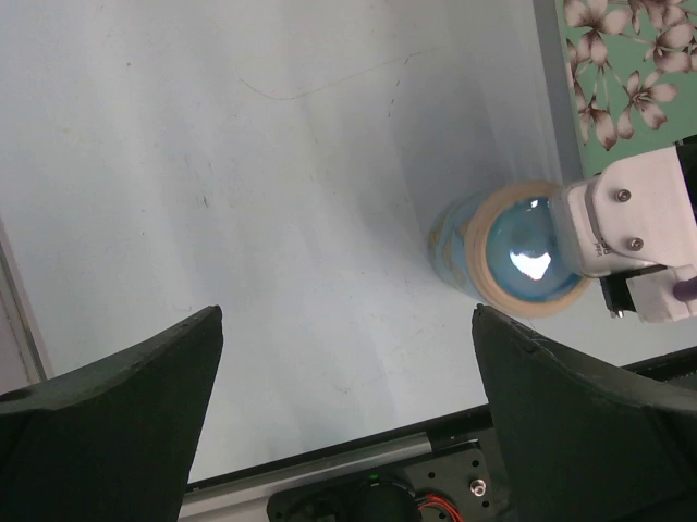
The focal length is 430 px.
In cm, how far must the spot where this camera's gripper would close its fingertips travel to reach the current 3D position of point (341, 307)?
22.1

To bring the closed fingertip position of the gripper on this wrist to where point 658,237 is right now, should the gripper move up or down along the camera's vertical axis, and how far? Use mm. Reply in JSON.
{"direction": "up", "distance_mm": 28}

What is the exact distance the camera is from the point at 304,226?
1.189ft

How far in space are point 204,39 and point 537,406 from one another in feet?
1.215

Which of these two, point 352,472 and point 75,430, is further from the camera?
point 352,472

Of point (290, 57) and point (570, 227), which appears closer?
point (570, 227)

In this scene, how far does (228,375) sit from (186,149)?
7.78 inches

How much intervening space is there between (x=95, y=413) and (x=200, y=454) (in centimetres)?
34.8

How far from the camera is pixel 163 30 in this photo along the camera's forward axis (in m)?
0.347

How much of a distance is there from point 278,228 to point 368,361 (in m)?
0.140

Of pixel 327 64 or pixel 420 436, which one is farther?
pixel 420 436

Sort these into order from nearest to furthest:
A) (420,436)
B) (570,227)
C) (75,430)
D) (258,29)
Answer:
1. (75,430)
2. (570,227)
3. (258,29)
4. (420,436)

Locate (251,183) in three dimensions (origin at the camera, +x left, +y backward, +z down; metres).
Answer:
(0.085, -0.358, -0.068)

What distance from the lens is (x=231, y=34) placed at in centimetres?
34.7

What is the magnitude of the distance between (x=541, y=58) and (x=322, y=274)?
259 millimetres

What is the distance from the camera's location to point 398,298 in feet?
1.212

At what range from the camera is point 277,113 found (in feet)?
1.160

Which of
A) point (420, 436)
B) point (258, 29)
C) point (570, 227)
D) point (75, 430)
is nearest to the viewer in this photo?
point (75, 430)

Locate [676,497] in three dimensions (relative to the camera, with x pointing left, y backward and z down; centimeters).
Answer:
(-4.6, -6.0, 3.3)

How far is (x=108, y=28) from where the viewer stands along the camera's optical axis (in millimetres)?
346

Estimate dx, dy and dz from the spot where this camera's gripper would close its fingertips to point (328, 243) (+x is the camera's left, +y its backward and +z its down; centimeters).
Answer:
(1.9, -21.5, -3.6)

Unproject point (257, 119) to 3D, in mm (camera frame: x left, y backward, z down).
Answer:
(79, -354, -121)

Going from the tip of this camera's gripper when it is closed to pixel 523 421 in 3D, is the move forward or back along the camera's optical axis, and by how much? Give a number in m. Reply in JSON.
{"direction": "back", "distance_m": 0.044}

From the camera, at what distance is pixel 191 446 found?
0.121 metres

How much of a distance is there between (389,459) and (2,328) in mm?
359

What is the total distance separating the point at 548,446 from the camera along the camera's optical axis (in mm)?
92

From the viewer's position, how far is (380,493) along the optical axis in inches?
14.11
